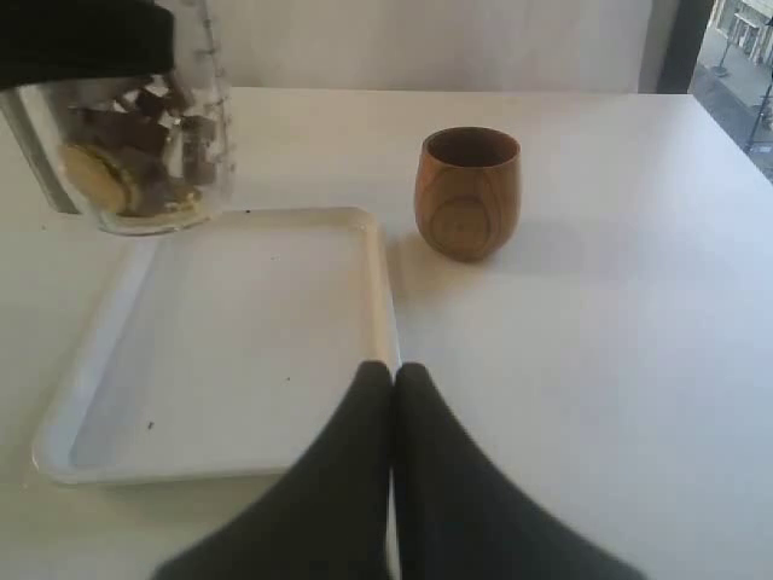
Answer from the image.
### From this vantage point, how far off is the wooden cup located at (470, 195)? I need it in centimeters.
Looks like 41.3 cm.

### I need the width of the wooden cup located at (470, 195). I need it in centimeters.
Somewhere near 7.7 cm.

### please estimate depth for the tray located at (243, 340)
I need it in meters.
Depth: 0.381 m.

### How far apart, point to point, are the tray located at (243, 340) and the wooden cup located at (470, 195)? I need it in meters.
~0.181 m

